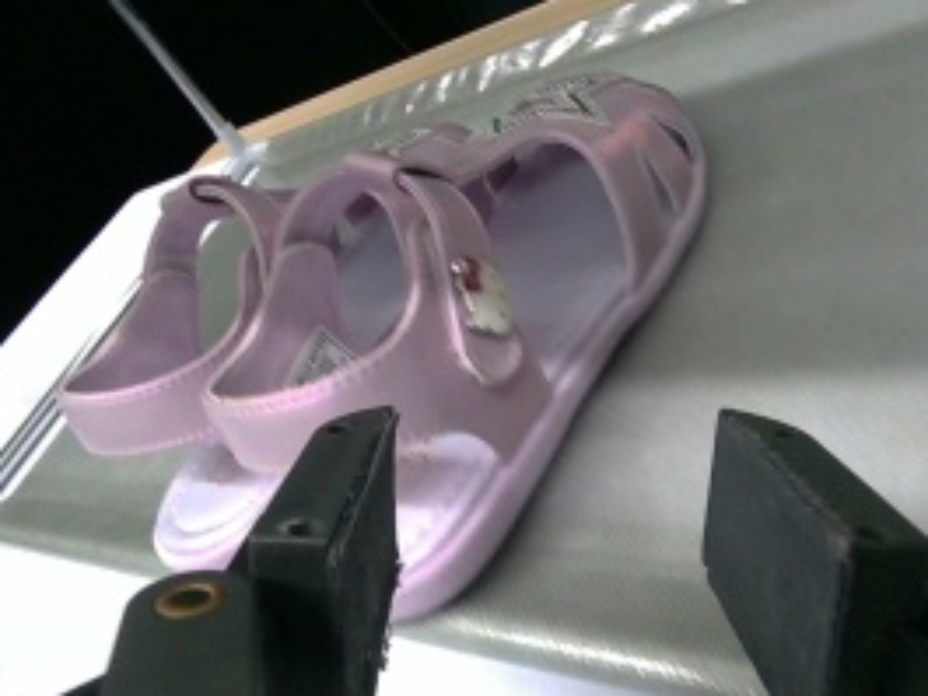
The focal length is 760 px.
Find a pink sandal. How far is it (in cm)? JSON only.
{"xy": [456, 316], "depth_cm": 14.2}
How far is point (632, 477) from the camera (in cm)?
16.7
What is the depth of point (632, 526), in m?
0.16
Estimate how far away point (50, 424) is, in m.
0.37
